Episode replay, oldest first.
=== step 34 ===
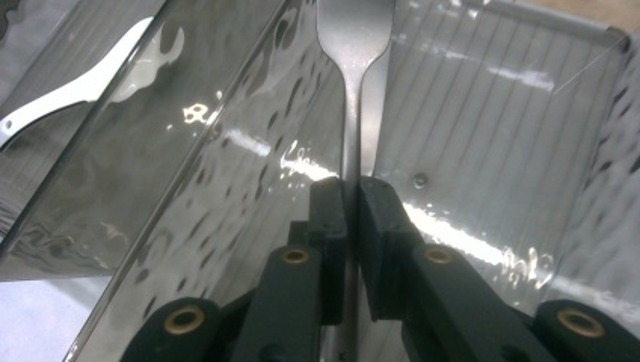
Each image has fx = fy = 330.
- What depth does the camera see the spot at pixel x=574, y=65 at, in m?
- about 0.184 meters
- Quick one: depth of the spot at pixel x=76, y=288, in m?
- about 0.183 meters
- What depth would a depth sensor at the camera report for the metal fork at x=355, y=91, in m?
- about 0.106 meters
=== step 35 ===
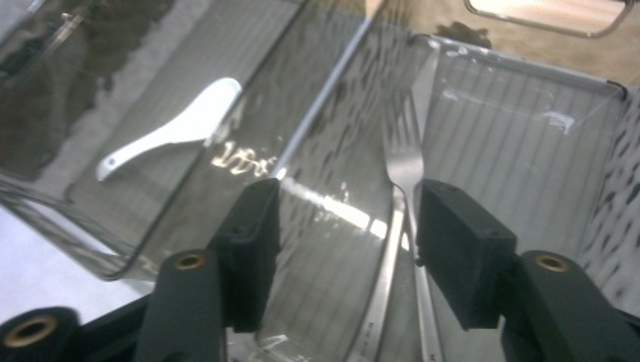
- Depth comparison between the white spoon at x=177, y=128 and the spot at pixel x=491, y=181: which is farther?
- the white spoon at x=177, y=128
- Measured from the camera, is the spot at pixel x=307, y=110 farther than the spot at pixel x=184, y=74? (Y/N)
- N
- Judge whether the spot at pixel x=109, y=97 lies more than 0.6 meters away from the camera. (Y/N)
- N
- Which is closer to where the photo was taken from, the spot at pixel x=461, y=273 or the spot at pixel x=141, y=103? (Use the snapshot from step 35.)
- the spot at pixel x=461, y=273
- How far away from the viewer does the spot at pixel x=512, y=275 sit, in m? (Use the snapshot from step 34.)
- about 0.159 meters
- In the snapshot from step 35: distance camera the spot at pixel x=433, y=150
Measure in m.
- about 0.224 meters
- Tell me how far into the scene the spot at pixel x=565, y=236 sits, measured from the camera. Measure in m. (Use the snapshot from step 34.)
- about 0.160 meters
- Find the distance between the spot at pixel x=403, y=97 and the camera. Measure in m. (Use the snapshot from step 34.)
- about 0.190 meters
